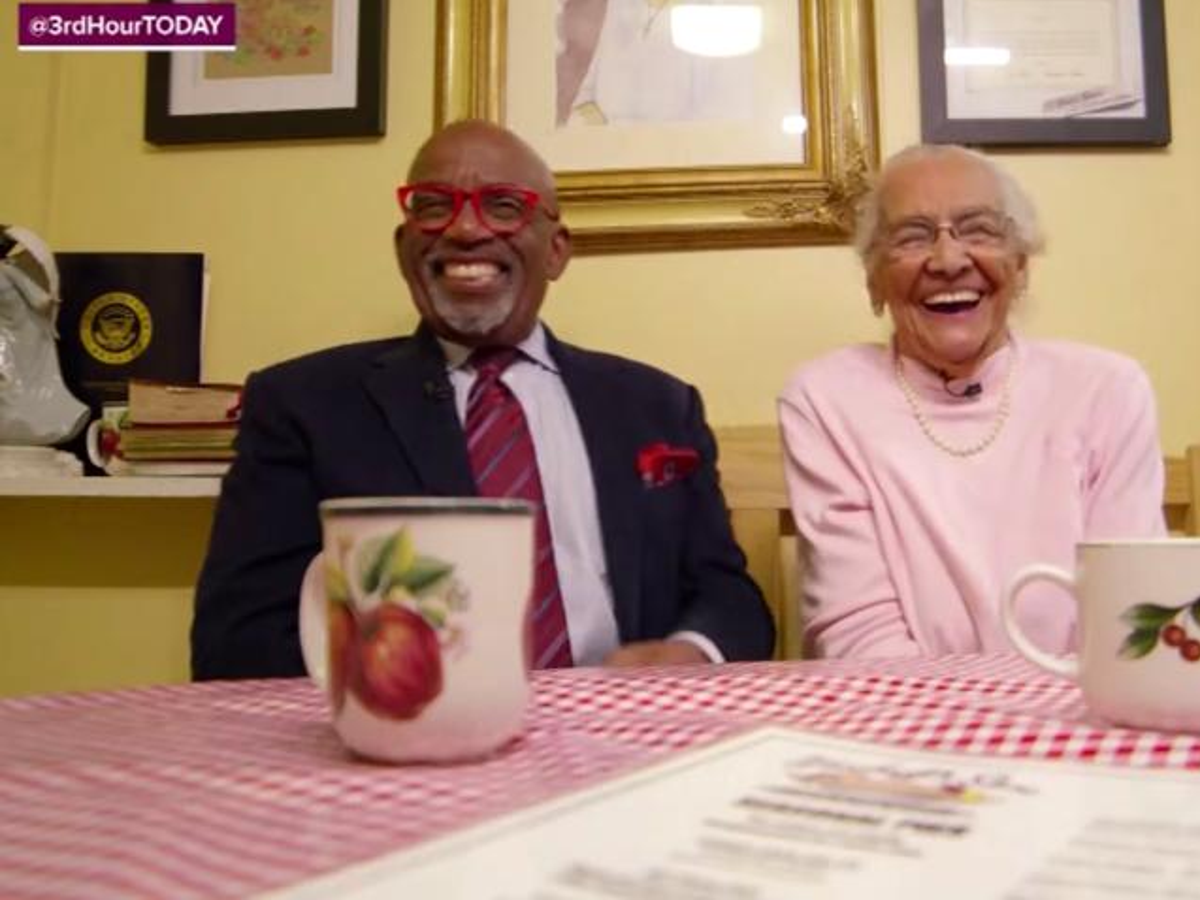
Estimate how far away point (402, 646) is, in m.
0.43
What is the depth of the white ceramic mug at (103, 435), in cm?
149.4
